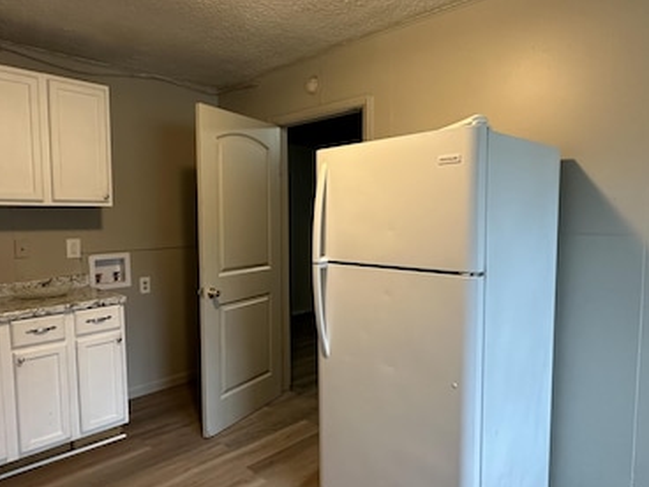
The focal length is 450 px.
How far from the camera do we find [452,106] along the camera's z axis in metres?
2.37

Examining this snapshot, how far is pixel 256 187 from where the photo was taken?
3072 millimetres

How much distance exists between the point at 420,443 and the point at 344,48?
7.48ft

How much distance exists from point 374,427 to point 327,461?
376 mm

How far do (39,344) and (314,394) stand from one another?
6.29 feet

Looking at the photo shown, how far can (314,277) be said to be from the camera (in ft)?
6.53

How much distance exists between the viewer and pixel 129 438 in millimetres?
2697

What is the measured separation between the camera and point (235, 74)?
3391mm

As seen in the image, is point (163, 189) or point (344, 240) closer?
point (344, 240)

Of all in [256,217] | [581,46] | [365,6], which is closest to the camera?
[581,46]

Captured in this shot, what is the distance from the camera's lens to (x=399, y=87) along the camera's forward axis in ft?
8.42

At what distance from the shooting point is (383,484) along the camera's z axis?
5.99 feet

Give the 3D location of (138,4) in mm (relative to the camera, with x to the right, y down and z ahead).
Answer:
(-941, -1192, 2239)

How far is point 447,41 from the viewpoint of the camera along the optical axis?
2.37 m

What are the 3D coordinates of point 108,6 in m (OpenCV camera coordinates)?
(-1.10, -1.19, 2.24)

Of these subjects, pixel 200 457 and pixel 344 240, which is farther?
pixel 200 457

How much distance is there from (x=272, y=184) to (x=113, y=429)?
1.91m

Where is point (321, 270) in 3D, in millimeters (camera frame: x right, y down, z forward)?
(-21, 123, 1982)

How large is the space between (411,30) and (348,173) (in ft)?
3.78

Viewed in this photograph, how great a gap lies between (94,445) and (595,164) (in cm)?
302

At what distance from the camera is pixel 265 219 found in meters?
3.15

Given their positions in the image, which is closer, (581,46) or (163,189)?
(581,46)

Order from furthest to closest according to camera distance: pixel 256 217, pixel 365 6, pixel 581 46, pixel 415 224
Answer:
pixel 256 217 > pixel 365 6 > pixel 581 46 > pixel 415 224
